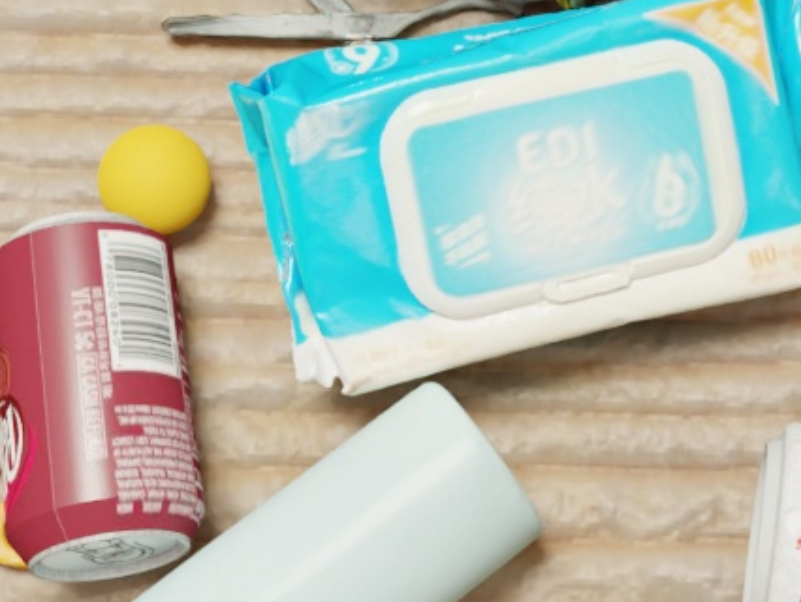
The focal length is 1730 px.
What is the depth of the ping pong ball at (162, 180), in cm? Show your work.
Endpoints: (97, 180), (212, 180)
Physical size ≈ 4.2 cm
Apparent size = 212 − 97 = 115 px
Depth = focal length × physical size / apparent size = 1730 × 4.2 / 115 = 63.2 cm
